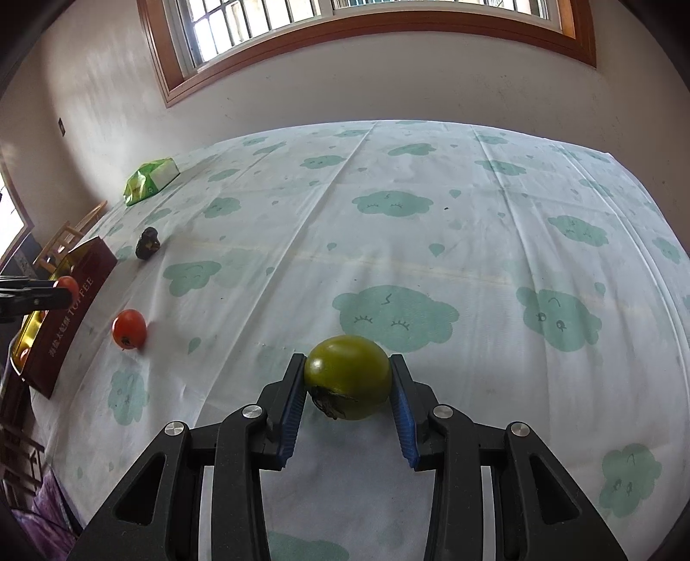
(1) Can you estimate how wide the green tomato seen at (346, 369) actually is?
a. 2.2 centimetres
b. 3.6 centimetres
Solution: b
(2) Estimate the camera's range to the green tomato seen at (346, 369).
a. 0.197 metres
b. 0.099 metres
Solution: b
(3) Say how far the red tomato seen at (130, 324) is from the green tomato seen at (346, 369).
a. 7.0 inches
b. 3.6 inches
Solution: a
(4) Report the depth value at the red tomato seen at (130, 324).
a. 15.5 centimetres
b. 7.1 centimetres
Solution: a
